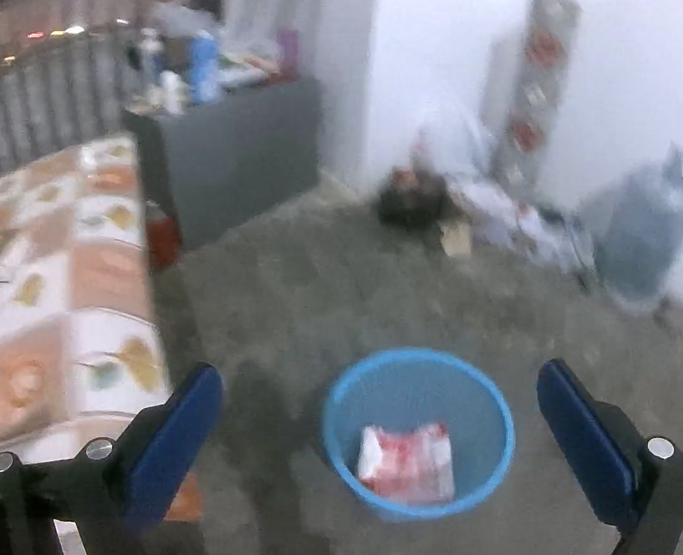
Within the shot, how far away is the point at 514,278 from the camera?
3.296 feet

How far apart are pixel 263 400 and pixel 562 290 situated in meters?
0.82

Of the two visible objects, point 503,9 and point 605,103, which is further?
point 503,9

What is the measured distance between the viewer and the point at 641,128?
861 mm

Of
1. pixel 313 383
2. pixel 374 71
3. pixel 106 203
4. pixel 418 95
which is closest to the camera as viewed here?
pixel 106 203

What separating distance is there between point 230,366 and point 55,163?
1.708 ft

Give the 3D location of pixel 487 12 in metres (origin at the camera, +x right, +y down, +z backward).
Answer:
(0.496, -0.937, -1.087)

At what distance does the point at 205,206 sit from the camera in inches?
39.78

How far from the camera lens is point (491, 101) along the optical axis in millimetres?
1305

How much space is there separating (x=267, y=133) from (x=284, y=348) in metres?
0.60

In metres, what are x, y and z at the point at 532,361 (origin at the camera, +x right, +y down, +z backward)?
(0.424, 0.194, -0.795)

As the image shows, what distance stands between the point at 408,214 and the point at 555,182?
0.57 m

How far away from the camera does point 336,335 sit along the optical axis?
33.93 inches

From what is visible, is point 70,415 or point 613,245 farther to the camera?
point 613,245

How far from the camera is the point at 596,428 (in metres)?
0.07

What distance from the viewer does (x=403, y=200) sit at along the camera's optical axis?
111.4cm

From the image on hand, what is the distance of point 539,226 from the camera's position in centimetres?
103.6
